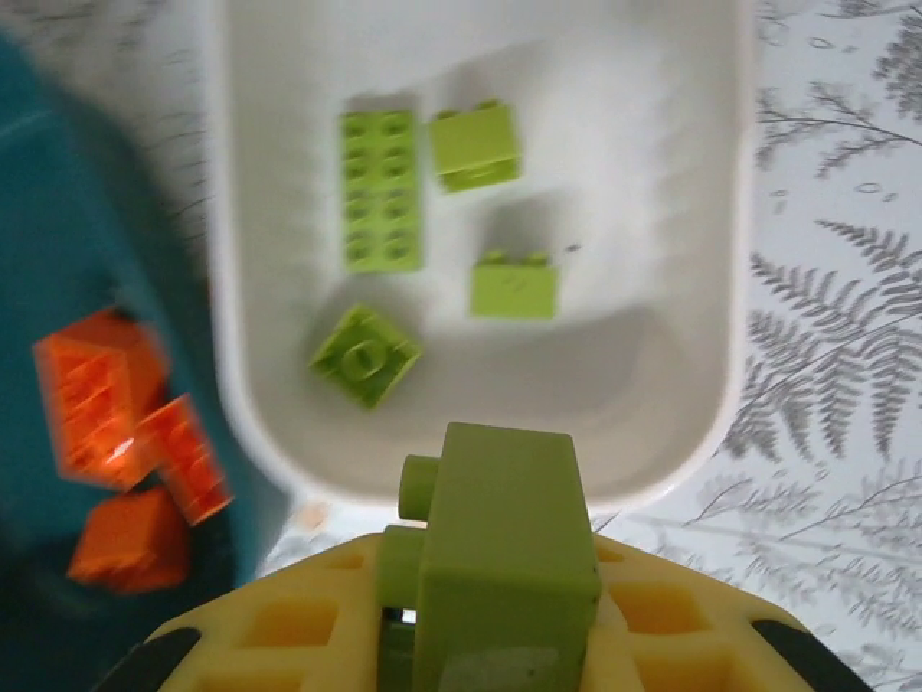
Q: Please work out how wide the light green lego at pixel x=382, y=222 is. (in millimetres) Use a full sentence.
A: From the image, the width of the light green lego at pixel x=382, y=222 is estimated at 30 mm.
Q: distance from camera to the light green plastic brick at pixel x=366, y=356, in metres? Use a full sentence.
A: The camera sees the light green plastic brick at pixel x=366, y=356 at a depth of 0.220 m.
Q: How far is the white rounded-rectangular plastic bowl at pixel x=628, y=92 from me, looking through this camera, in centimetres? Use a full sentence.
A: The camera sees the white rounded-rectangular plastic bowl at pixel x=628, y=92 at a depth of 22.2 cm.
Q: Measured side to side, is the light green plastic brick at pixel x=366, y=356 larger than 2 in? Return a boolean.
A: false
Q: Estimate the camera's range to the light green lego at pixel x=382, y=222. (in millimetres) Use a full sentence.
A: The estimated depth of the light green lego at pixel x=382, y=222 from the camera is 226 mm.
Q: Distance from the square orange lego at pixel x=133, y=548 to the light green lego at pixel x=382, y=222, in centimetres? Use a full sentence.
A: The segment joining the light green lego at pixel x=382, y=222 and the square orange lego at pixel x=133, y=548 has a length of 16.7 cm.
